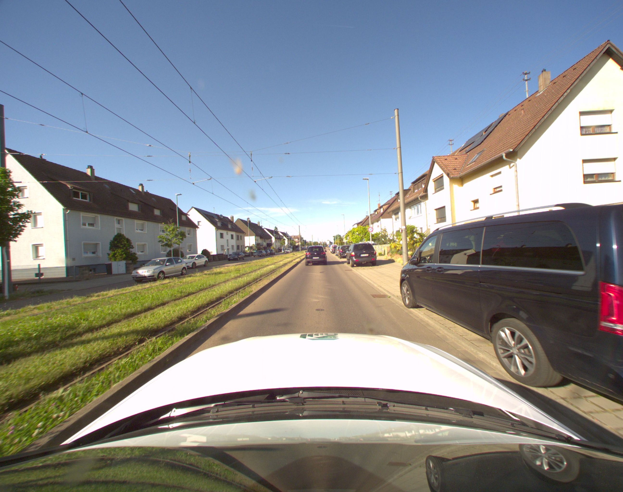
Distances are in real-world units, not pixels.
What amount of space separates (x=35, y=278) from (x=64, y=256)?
332cm

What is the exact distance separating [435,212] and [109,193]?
37401 mm

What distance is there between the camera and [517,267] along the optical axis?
256 cm

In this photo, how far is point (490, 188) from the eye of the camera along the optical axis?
15813 millimetres

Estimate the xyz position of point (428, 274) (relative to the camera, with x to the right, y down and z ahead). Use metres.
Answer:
(2.12, 0.56, 4.37)

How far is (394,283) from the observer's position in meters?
9.27

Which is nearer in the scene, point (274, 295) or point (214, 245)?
point (274, 295)

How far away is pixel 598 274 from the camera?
182 cm

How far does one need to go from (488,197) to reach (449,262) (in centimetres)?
1598

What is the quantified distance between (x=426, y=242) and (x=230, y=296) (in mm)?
5956

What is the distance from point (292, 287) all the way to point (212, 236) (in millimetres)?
47140

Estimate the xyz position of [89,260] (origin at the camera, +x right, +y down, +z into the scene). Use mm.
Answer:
(-22509, 1556, 23165)

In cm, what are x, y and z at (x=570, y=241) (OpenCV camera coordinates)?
(221, -3, 202)

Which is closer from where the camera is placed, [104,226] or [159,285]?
[159,285]

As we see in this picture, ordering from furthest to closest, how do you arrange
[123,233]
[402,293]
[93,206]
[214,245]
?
[214,245], [123,233], [93,206], [402,293]

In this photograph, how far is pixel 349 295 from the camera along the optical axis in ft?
24.5

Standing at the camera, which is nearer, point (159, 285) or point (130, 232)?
point (159, 285)

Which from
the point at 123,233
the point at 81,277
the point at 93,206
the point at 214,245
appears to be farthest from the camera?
the point at 214,245

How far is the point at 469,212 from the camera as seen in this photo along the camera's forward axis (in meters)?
18.2

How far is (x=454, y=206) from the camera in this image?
18734mm

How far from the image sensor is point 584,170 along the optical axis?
44.6 feet

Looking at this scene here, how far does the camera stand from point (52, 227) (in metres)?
21.1

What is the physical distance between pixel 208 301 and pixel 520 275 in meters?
6.89
